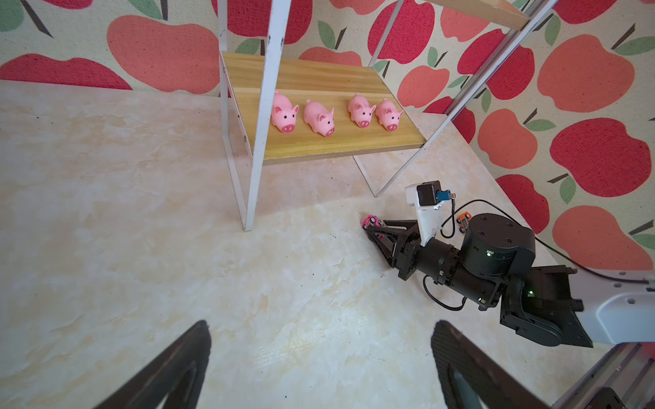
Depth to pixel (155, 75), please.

0.455 metres.

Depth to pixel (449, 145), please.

0.726 metres.

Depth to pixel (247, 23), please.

0.441 metres.

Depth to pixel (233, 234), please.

0.370 metres.

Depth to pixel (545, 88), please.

0.624 metres.

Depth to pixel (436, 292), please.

0.429 metres.

